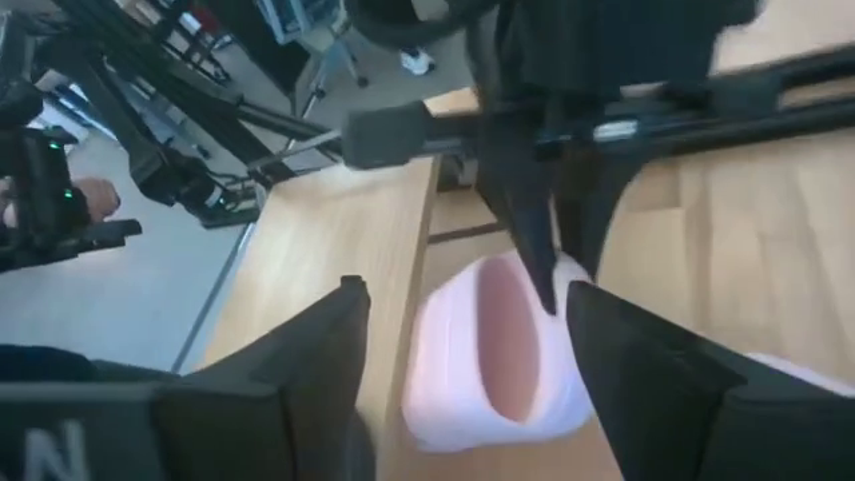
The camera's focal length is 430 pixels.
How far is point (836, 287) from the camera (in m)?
0.29
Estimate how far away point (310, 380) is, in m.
0.07
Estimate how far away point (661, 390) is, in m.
0.07
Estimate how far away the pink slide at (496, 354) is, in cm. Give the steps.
Actual span ≈ 10.2 cm
Edge pixels: (493, 256), (499, 443)
Span in the image = √((499 − 493)² + (443 − 256)²) = 187 px
Depth = focal length × actual span / span in the image = 430 × 10.2 / 187 = 23.5 cm
